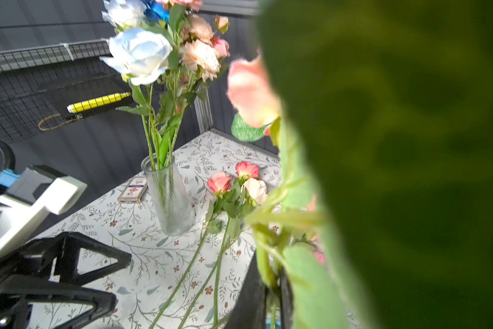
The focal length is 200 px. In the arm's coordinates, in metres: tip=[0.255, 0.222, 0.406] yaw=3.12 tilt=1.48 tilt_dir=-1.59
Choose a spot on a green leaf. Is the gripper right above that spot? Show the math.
Green leaf: at (320, 309)
Where the gripper would land: (272, 259)
Error right in the image ≈ 0.015 m
Error up in the image ≈ -0.026 m
Image right, in the arm's axes = (cos(yaw), sin(yaw)) = (cos(3.12), sin(3.12)) = (-1.000, 0.022)
Image up, in the arm's axes = (-sin(yaw), cos(yaw)) = (-0.022, -1.000)
Move = error right × image right + error up × image up = 0.015 × (-1.000, 0.022) + (-0.026) × (-0.022, -1.000) = (-0.014, 0.026) m
New position = tip + move = (0.255, 0.222) + (-0.014, 0.026) = (0.241, 0.248) m
Length of the move = √((-0.014)² + 0.026²) = 0.030 m
Lined up (within 0.02 m)? 0.030 ≥ 0.02, so no
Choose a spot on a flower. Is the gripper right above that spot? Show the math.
Flower: at (141, 50)
Where the gripper would land: (272, 259)
Error right in the image ≈ -0.173 m
Error up in the image ≈ 0.232 m
Image right, in the arm's axes = (cos(yaw), sin(yaw)) = (cos(3.12), sin(3.12)) = (-1.000, 0.022)
Image up, in the arm's axes = (-sin(yaw), cos(yaw)) = (-0.022, -1.000)
Move = error right × image right + error up × image up = -0.173 × (-1.000, 0.022) + 0.232 × (-0.022, -1.000) = (0.168, -0.236) m
New position = tip + move = (0.255, 0.222) + (0.168, -0.236) = (0.423, -0.014) m
Length of the move = √(0.168² + (-0.236)²) = 0.290 m
Lined up (within 0.02 m)? 0.290 ≥ 0.02, so no
